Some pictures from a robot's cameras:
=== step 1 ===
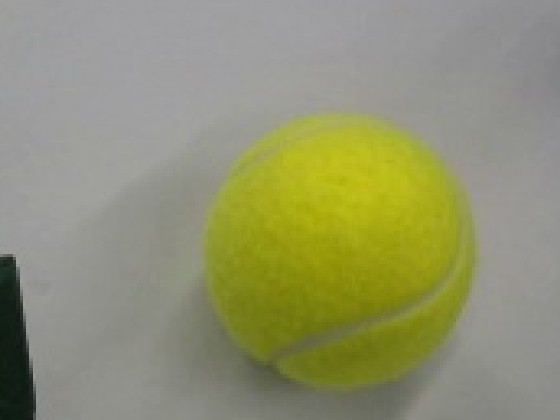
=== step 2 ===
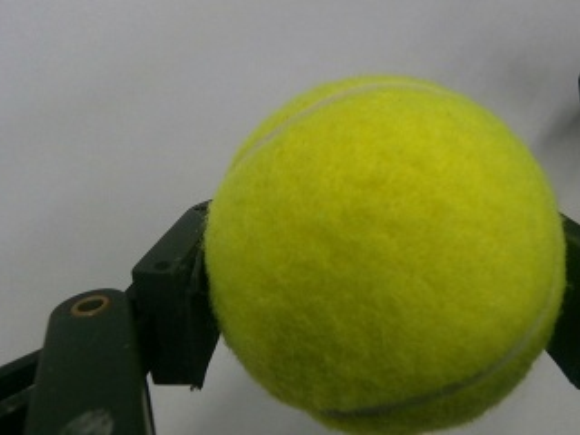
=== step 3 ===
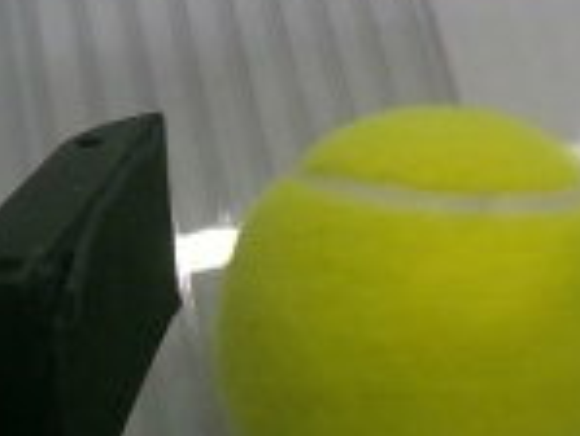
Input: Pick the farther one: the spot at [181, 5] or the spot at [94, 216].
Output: The spot at [181, 5].
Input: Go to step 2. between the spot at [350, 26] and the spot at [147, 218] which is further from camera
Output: My answer is the spot at [350, 26].
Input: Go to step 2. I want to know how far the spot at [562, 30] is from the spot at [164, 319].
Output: 0.371 m
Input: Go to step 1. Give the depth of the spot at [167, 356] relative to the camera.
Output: It's 0.187 m away.
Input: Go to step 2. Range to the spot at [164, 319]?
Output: It's about 0.074 m away.
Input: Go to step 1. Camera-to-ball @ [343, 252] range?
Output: Its depth is about 0.144 m.
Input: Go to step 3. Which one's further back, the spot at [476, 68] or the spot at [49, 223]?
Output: the spot at [476, 68]
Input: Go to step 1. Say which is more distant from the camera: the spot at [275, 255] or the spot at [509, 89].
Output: It would be the spot at [509, 89].
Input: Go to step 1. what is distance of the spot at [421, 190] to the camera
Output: 0.152 m from the camera.
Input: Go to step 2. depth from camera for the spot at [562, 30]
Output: It's about 0.296 m away.
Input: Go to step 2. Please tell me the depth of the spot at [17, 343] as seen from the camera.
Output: It's 0.165 m away.
